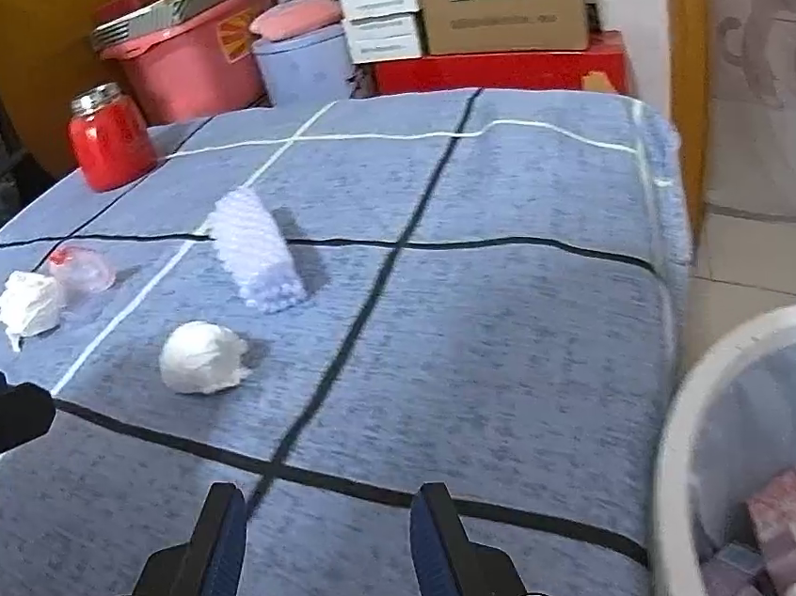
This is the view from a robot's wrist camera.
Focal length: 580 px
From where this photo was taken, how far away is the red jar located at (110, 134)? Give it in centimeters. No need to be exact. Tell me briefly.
The z-distance from the camera to the red jar located at (110, 134) is 52 cm.

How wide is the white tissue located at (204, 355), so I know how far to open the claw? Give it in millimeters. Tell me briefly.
The white tissue located at (204, 355) has a width of 39 mm.

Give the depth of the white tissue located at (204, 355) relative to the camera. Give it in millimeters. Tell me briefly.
The distance between the lens and the white tissue located at (204, 355) is 255 mm.

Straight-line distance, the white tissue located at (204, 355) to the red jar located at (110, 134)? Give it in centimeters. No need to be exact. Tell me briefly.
Straight-line distance, the white tissue located at (204, 355) to the red jar located at (110, 134): 39 cm.

